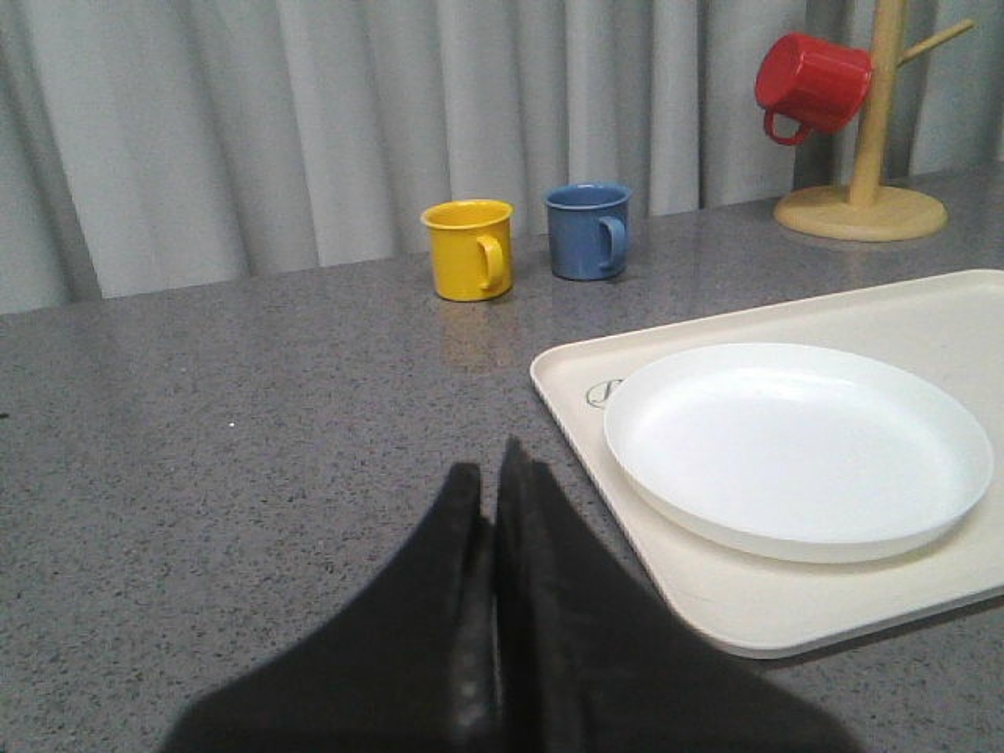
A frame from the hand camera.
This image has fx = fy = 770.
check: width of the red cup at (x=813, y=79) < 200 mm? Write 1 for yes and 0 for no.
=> 1
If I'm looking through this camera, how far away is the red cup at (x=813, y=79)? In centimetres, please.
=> The camera is 65.0 cm from the red cup at (x=813, y=79).
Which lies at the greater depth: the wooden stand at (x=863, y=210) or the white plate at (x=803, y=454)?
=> The wooden stand sits farther back.
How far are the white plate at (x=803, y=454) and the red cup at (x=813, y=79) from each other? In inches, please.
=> 15.2 in
